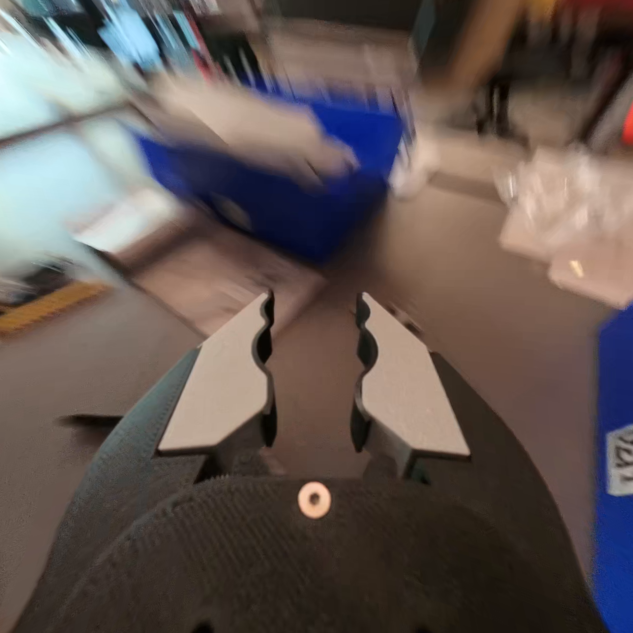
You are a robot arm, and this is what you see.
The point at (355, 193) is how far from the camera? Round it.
roughly 28 cm
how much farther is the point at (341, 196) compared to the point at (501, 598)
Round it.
roughly 22 cm
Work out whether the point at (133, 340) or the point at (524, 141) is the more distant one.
the point at (524, 141)
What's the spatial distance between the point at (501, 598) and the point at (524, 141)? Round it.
roughly 257 cm
